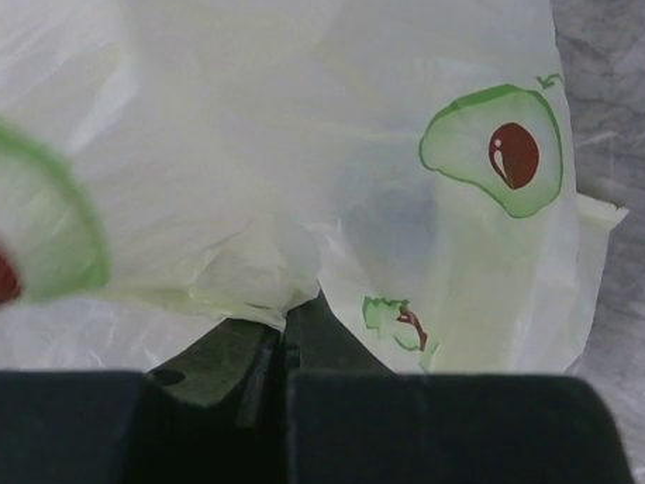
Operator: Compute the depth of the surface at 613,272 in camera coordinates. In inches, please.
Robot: 9.6 in
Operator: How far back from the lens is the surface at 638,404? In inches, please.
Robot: 10.6 in
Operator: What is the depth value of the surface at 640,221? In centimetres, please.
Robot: 22.7 cm
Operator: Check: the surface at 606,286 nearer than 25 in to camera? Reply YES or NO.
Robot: YES
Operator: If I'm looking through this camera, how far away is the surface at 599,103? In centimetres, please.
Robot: 21.4 cm
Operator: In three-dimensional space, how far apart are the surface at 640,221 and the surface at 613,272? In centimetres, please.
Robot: 2.8 cm
